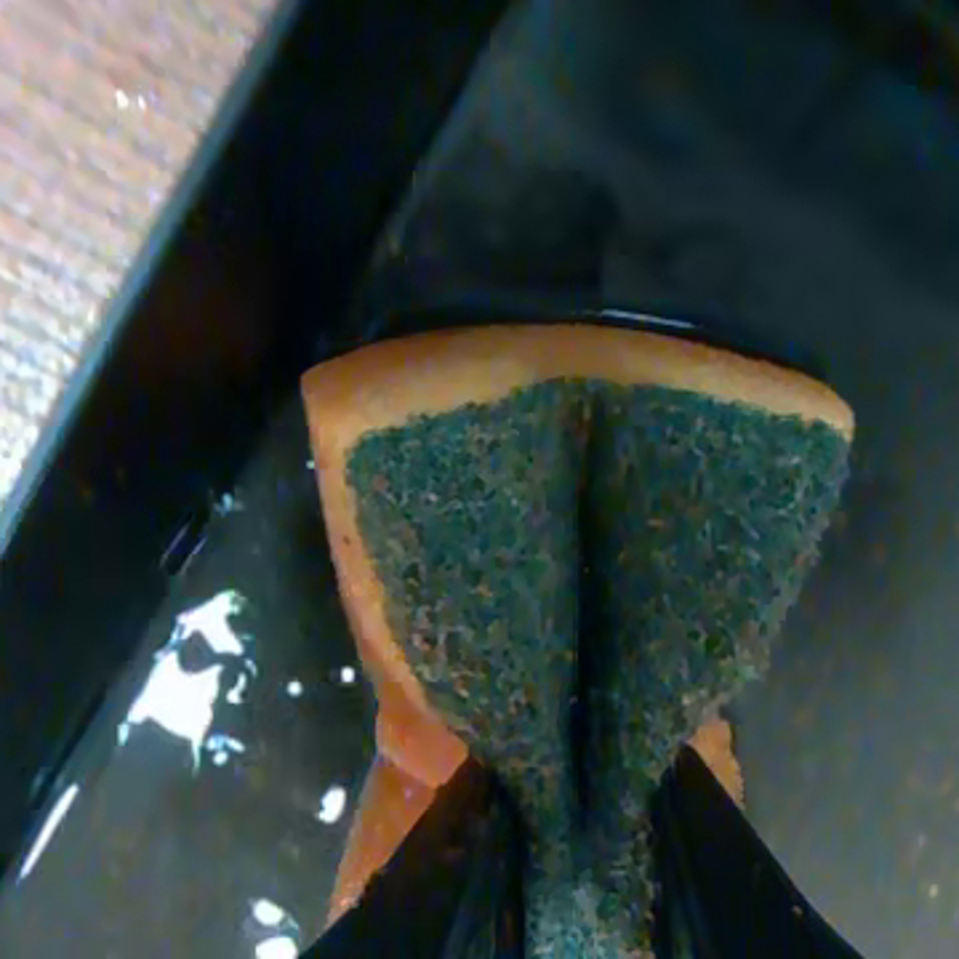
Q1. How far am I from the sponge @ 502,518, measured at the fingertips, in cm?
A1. 3.3 centimeters in a straight line.

